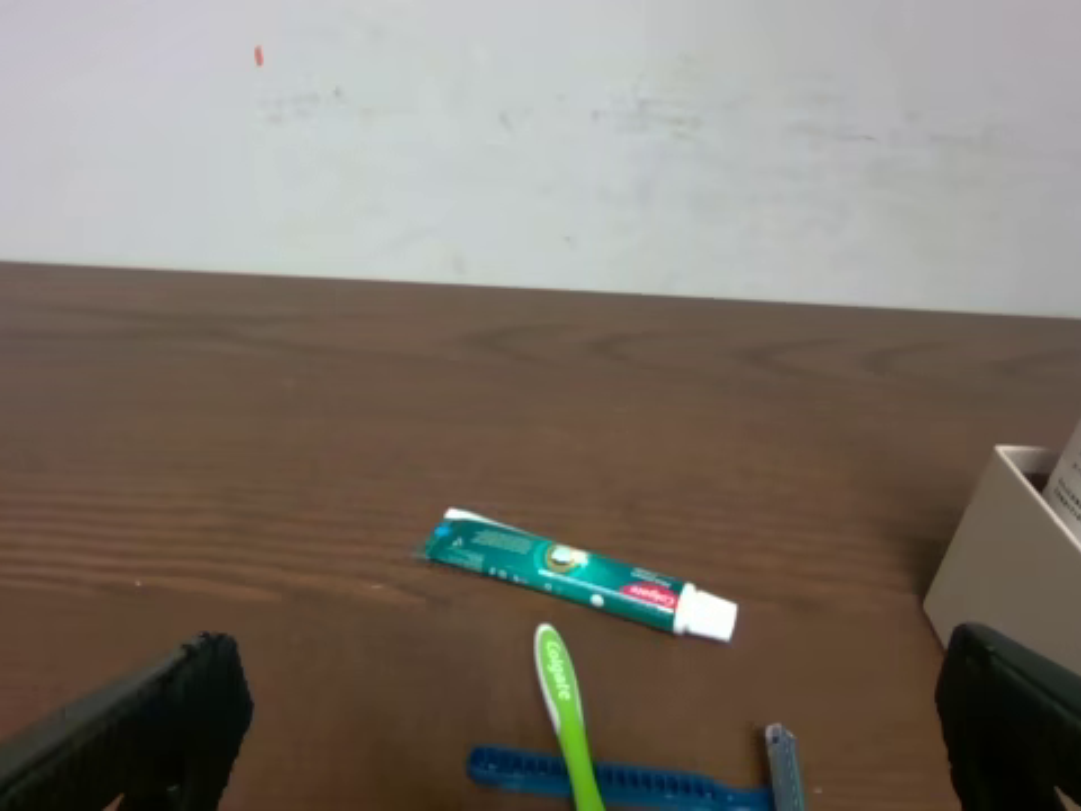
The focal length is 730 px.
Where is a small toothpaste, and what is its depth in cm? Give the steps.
Location: (476, 544)
Endpoints: (435, 531), (732, 621)
Size in pixels = √((732 - 435)² + (621 - 531)²) = 310 px
Real size ≈ 14.0 cm
Depth = focal length × real size / size in pixels = 730 × 14.0 / 310 = 33.0 cm
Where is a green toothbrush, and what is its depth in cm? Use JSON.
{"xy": [552, 656], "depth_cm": 29.2}
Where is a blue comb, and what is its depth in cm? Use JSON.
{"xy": [512, 769], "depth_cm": 25.2}
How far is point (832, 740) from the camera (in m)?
0.275
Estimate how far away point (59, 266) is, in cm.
59.4
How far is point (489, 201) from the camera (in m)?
0.581
